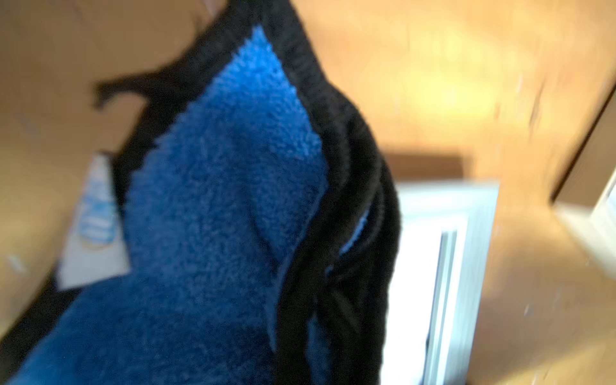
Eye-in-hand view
Question: How far is the surface at <555, 76> from me, looking through this camera? Roughly is fine. Tell me briefly.
Answer: Estimated at 142 millimetres.

Question: From this vantage point, how far off is the surface at <484, 25>? Roughly is fine. Tell me briefly.
Answer: 115 millimetres from the camera.

Question: What's the distance from my viewpoint to the surface at <452, 97>? Roughly is fine. Tell me briefly.
Answer: Maybe 118 millimetres.

